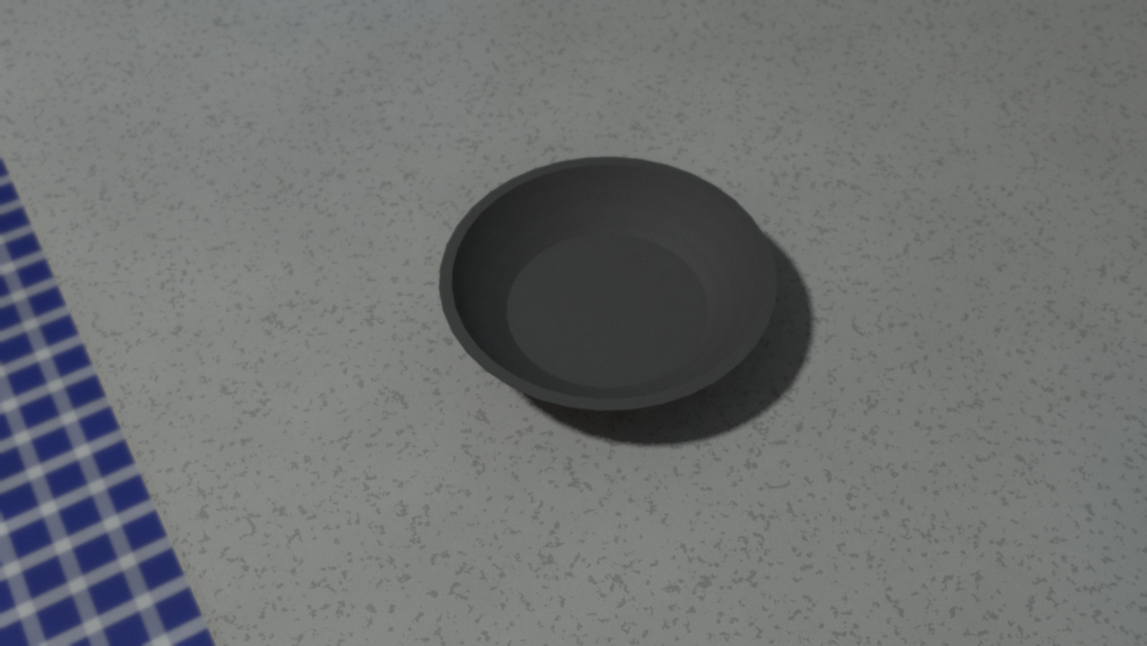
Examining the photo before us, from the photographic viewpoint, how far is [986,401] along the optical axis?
0.965ft

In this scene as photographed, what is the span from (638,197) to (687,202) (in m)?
0.013

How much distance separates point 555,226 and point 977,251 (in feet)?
0.351

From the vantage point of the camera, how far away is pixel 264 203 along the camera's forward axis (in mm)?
338

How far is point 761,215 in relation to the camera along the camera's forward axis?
1.092 feet

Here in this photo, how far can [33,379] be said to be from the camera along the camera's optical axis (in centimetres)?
113.8

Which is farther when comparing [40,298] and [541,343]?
[40,298]

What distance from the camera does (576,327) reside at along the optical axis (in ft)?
1.000

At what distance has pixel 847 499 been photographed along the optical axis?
0.913ft

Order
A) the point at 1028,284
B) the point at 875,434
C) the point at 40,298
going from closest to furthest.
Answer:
the point at 875,434 < the point at 1028,284 < the point at 40,298

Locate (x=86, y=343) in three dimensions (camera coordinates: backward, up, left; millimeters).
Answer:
(-311, -5, 118)

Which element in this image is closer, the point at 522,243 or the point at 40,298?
the point at 522,243

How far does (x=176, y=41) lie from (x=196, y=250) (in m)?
0.088

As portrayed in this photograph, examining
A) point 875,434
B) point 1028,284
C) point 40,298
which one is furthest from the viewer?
point 40,298

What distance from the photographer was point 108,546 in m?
1.030

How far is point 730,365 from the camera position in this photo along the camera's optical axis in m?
0.281

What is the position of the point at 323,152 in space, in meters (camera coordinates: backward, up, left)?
(-0.351, 0.047, 0.069)

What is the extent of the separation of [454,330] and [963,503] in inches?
4.65

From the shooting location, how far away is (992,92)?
36.2cm

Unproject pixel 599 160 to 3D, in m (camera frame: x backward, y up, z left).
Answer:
(-0.323, 0.041, -0.007)

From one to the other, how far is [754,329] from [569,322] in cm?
4.5

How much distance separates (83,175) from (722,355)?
18.2 cm

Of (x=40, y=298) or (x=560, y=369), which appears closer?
(x=560, y=369)
